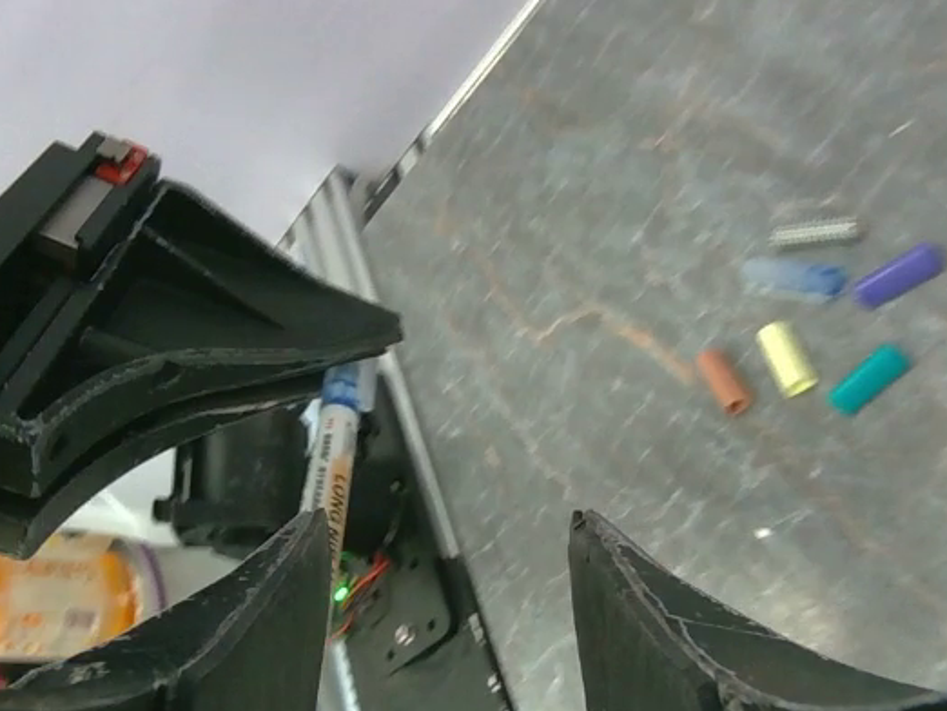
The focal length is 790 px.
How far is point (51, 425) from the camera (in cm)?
16.3
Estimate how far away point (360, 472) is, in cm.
48.9
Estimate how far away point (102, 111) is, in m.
0.554
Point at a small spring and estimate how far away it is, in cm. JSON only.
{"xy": [828, 231], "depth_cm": 32.9}
